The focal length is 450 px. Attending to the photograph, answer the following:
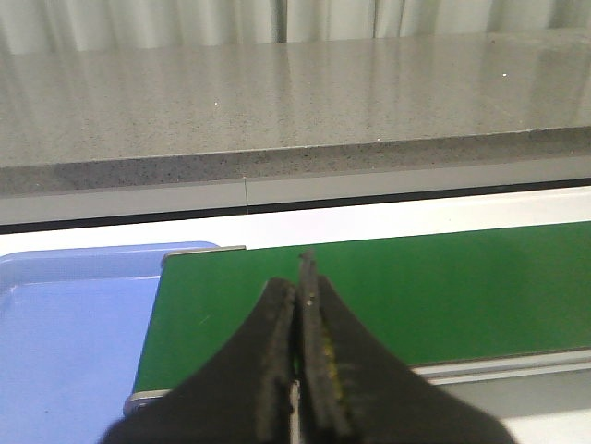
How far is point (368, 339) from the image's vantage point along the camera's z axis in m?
0.077

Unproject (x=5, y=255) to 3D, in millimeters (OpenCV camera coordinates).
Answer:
(-315, 59, 493)

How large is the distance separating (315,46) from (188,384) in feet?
3.401

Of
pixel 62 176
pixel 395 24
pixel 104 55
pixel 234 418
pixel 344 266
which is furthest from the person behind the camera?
pixel 395 24

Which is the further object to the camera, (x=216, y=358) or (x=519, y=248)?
(x=519, y=248)

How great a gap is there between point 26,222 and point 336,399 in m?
0.639

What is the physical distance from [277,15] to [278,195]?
592 millimetres

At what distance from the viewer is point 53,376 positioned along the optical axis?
0.394m

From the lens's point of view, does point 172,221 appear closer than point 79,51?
Yes

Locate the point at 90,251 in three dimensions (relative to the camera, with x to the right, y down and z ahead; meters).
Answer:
(-0.224, 0.054, 0.496)

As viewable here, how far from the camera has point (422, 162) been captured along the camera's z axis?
598mm

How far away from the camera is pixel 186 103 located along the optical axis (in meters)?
0.728

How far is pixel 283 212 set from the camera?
0.614 meters

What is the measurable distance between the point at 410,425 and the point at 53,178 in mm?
595

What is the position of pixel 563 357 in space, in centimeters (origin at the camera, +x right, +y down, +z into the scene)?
(19.1, 11.1, 32.7)

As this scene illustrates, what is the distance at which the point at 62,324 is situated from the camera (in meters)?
0.446

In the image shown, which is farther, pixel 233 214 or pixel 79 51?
pixel 79 51

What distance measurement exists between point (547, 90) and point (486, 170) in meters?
0.213

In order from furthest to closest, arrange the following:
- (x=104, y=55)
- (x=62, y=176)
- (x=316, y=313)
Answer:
(x=104, y=55) > (x=62, y=176) > (x=316, y=313)

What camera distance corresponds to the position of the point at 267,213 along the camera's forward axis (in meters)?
0.613

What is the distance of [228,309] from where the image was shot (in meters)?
0.370

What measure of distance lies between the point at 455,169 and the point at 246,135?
0.284m

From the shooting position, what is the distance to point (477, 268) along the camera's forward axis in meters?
0.403
